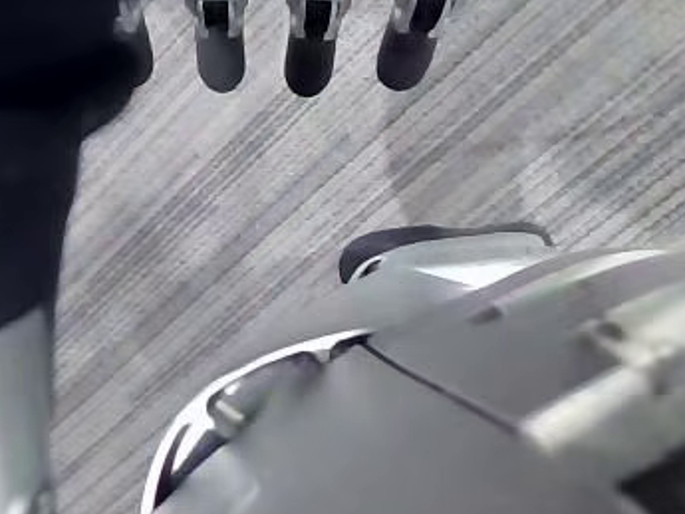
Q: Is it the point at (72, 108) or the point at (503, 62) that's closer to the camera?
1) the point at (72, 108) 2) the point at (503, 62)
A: 1
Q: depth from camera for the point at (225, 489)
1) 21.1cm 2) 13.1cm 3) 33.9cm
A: 2
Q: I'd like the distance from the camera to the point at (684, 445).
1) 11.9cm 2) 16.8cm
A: 1
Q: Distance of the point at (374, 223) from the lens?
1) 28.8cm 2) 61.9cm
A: 2
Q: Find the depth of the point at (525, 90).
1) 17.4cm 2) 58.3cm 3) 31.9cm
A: 2
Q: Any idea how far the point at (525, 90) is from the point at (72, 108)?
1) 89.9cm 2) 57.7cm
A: 2
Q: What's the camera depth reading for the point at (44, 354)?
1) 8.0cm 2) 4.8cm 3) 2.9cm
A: 1
